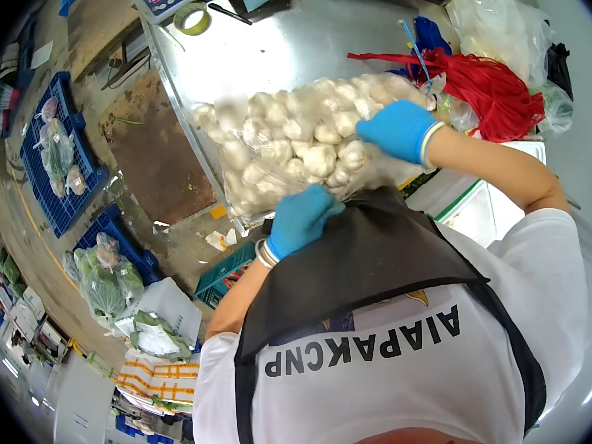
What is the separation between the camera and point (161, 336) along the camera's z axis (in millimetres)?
1227

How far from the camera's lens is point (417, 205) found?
2.453 ft

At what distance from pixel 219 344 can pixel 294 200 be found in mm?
226

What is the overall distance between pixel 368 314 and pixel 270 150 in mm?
304

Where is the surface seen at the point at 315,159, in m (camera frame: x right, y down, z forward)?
(0.032, -0.105, 0.373)

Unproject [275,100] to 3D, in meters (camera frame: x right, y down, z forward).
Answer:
(-0.041, -0.226, 0.379)

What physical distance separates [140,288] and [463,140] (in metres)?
1.957

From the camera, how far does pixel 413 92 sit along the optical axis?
13.85 inches

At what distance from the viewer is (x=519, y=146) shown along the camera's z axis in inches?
18.19

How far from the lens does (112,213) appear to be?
1438 millimetres

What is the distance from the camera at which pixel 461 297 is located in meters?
0.140

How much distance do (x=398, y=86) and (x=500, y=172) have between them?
0.859 ft

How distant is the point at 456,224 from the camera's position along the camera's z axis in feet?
2.786

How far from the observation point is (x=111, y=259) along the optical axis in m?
1.276

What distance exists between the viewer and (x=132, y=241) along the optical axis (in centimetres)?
147.6

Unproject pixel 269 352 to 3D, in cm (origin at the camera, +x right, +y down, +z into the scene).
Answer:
(-2.6, 12.0, 18.4)

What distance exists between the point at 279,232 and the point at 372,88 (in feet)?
1.068

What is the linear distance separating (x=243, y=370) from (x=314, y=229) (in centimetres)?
19.6
